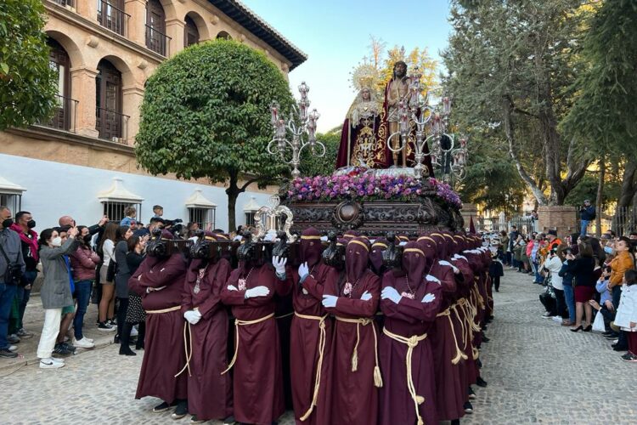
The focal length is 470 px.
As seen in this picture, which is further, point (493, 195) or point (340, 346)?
point (493, 195)

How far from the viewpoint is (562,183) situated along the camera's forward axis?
2144cm

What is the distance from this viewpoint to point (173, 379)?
4.98 metres

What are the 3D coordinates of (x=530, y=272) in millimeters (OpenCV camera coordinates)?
(9242, 2612, 20438)

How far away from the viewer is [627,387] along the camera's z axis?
584cm

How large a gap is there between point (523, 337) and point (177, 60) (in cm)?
1315

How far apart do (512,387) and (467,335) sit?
3.51ft

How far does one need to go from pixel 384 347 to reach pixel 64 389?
159 inches

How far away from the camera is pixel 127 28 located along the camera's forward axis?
63.2ft

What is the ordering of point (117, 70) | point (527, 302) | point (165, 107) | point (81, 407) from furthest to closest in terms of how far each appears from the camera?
point (117, 70), point (165, 107), point (527, 302), point (81, 407)

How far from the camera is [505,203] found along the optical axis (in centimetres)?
3547

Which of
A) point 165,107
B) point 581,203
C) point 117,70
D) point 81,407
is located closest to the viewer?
point 81,407

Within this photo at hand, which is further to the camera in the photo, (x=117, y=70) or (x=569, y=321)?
(x=117, y=70)

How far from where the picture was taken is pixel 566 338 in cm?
839

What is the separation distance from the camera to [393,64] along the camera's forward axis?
11.3 meters

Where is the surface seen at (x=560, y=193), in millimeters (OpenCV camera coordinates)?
(10861, -859, 21062)

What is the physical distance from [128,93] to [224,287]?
16.9 m

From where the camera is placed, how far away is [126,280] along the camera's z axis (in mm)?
7656

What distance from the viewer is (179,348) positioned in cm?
504

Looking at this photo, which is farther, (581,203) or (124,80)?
(581,203)

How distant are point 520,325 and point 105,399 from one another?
7.81 meters

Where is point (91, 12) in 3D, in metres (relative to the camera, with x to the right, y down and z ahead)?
(-8.34, -7.34, 17.20)

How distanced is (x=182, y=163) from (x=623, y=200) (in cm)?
1820
